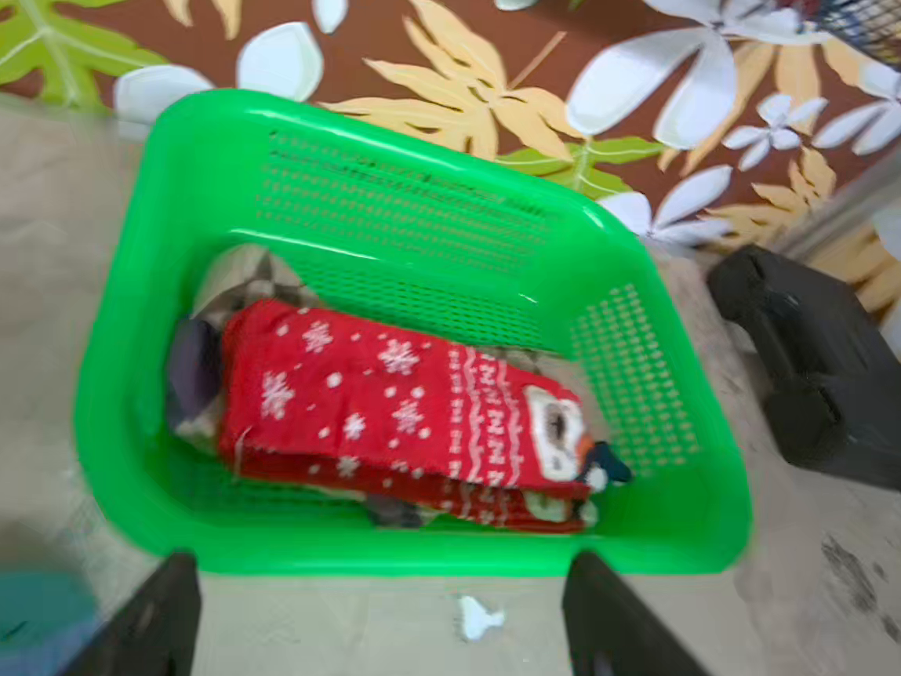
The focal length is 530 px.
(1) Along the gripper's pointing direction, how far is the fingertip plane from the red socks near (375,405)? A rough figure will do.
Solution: Approx. 173 millimetres.
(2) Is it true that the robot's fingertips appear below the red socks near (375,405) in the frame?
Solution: Yes.
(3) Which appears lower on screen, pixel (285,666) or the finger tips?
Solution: Pixel (285,666).
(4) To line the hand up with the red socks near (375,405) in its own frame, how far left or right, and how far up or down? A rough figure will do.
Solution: Left: 8 millimetres / down: 104 millimetres.
